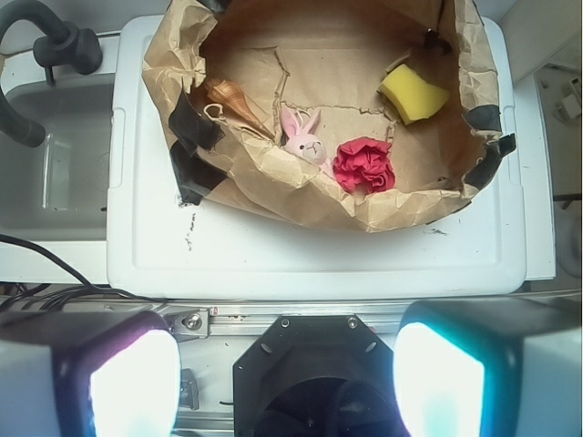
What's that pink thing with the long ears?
A toy bunny

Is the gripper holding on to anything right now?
No, the gripper isn't holding or touching anything.

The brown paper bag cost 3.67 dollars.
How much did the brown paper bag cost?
3.67 dollars

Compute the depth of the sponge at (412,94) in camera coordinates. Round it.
27 cm

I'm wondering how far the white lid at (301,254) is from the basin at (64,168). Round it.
29 cm

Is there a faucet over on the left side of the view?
Yes, there is a dark grey faucet on the left.

